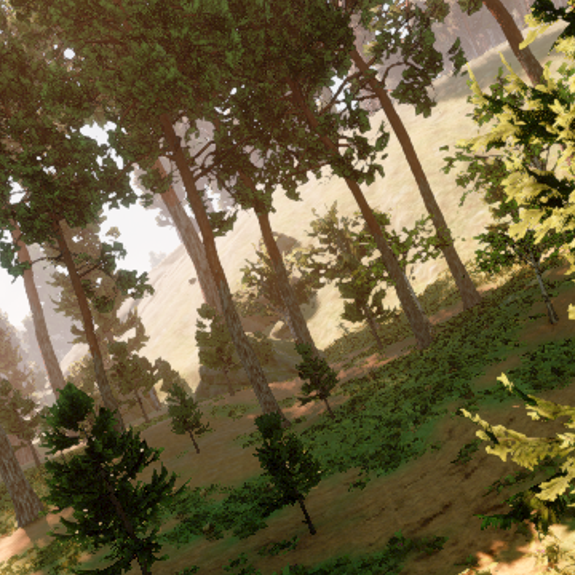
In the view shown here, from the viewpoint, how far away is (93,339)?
86.4 feet

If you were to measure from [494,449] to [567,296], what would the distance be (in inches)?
743

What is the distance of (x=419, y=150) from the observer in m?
61.9

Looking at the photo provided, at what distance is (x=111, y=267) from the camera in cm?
2743

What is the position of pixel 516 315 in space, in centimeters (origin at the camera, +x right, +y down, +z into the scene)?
(1001, 133, 2231)

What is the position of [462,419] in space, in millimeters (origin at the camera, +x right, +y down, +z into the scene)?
(5817, 4449, 16661)

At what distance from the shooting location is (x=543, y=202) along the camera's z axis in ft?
19.9

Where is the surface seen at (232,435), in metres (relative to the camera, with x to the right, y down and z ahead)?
(-2.93, 7.98, 26.59)

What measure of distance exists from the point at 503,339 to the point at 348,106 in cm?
1175

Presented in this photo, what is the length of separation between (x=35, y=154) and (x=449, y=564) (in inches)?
908

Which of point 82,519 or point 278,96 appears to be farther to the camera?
point 278,96

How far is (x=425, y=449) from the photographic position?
16504 millimetres

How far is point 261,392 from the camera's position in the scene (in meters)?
24.1

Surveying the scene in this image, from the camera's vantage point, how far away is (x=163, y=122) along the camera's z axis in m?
25.0

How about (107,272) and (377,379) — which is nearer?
(377,379)

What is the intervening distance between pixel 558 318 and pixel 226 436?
16786 mm

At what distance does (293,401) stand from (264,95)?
52.8ft

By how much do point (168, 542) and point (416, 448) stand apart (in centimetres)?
936

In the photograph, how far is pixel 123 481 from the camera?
1227 centimetres

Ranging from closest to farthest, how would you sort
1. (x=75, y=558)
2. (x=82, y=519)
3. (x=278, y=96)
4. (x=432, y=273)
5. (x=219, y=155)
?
1. (x=82, y=519)
2. (x=75, y=558)
3. (x=219, y=155)
4. (x=278, y=96)
5. (x=432, y=273)

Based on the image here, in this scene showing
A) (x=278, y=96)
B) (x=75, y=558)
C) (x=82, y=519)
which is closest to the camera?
(x=82, y=519)

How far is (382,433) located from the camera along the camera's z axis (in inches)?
758

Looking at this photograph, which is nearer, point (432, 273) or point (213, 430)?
point (213, 430)
